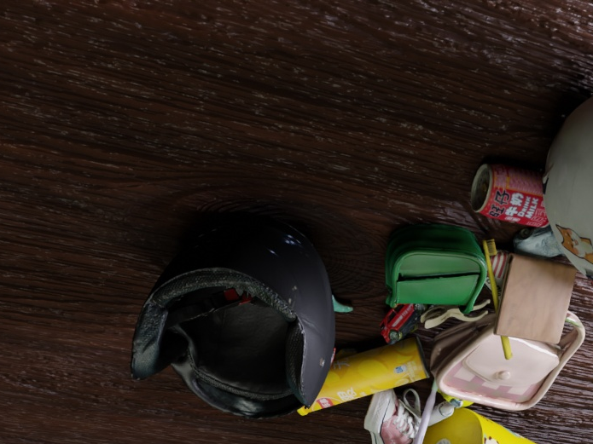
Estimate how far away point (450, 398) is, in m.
1.33
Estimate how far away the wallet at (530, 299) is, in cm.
106.9
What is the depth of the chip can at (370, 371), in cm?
122.8
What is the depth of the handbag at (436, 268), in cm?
104.7
